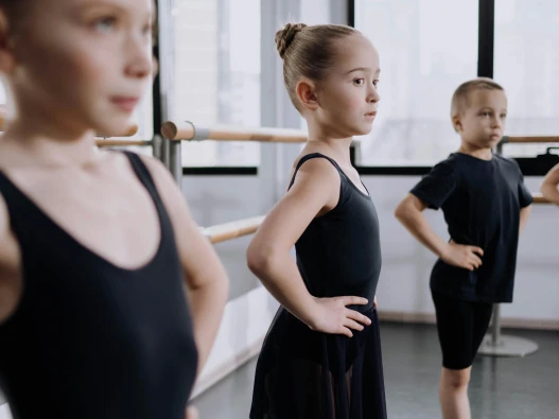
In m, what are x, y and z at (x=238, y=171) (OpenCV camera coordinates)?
(-0.25, -0.23, 4.82)

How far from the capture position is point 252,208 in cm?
477

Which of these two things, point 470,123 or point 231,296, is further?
point 231,296

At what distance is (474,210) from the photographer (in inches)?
83.5

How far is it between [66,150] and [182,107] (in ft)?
14.9

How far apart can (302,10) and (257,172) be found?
3.38 ft

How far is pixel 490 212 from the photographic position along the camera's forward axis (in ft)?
6.93

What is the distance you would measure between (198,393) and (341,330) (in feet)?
5.75

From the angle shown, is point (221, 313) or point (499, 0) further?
point (499, 0)

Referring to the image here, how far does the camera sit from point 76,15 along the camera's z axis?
0.57 metres

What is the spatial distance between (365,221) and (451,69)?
130 inches

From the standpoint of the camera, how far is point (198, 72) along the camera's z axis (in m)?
5.07

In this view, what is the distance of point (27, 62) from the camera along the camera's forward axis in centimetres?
58

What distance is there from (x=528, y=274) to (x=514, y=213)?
7.39 ft

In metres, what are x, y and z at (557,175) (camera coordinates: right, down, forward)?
(1.09, -0.13, 3.18)

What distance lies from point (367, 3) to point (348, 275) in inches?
139

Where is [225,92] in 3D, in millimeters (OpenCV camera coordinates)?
(-342, -734, 5039)

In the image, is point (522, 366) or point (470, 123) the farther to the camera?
point (522, 366)

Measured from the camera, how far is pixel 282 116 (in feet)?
13.4

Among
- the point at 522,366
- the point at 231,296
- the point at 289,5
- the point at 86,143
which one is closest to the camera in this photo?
the point at 86,143

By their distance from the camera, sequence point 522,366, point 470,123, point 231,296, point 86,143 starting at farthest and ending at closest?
point 231,296
point 522,366
point 470,123
point 86,143

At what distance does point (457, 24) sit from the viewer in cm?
446

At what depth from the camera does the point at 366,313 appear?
55.8 inches
